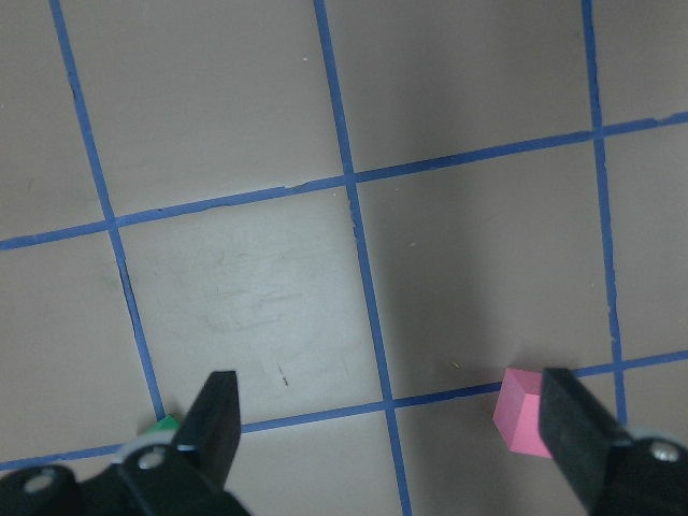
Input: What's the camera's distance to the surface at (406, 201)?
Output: 48.3 cm
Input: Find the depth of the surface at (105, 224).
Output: 48.8 cm
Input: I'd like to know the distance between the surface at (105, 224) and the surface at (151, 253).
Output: 5.1 cm
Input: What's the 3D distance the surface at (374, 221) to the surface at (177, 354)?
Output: 24.1 cm
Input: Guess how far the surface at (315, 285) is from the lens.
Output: 49.9 cm
